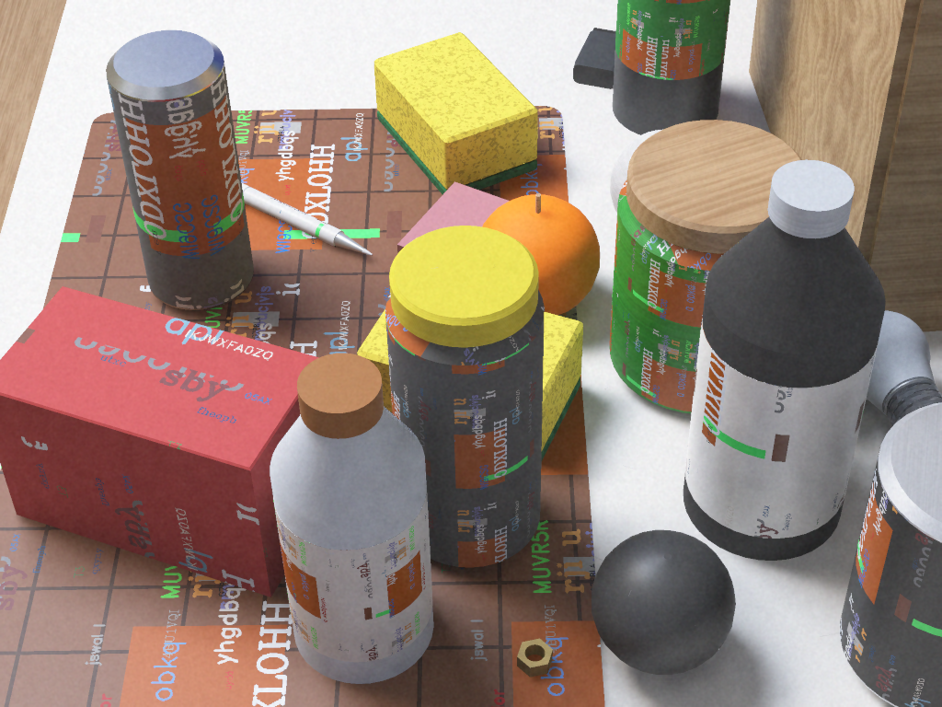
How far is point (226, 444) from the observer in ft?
2.138

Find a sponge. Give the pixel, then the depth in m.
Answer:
(456, 113), 0.872 m

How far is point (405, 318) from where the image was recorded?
618 mm

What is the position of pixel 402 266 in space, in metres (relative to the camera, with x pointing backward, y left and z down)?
(-0.627, 0.026, -0.033)

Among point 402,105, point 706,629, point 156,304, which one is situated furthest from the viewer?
point 402,105

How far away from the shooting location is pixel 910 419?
24.32 inches

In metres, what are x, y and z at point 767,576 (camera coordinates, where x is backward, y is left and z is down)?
(-0.705, -0.125, 0.094)

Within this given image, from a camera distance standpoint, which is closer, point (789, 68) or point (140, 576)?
point (140, 576)

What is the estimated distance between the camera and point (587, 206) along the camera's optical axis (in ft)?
2.892

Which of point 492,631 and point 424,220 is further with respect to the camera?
point 424,220

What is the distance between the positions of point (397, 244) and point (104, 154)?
0.643ft

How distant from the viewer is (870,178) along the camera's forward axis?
74.4 centimetres

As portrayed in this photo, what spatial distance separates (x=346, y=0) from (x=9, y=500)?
0.423m

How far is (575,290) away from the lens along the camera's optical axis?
31.12 inches

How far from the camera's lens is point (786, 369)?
0.631 meters

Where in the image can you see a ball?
[663, 602]

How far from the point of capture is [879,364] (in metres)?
0.747

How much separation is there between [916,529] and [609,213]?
1.087 ft

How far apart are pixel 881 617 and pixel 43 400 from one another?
339 mm
